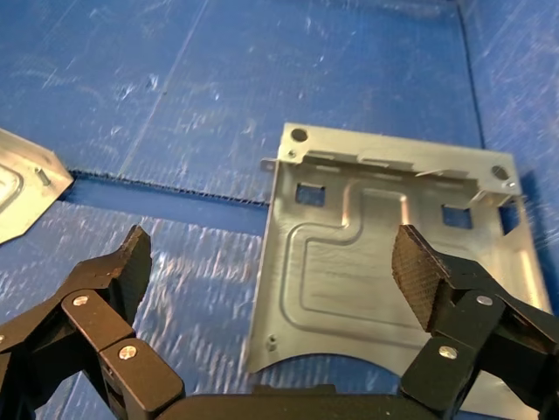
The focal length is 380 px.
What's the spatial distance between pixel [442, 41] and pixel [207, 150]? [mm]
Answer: 247mm
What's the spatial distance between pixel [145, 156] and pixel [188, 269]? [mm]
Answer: 91mm
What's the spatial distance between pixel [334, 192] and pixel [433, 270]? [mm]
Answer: 133mm
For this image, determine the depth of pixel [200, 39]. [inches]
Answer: 13in
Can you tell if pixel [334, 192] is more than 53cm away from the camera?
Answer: no
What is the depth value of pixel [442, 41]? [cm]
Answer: 36cm
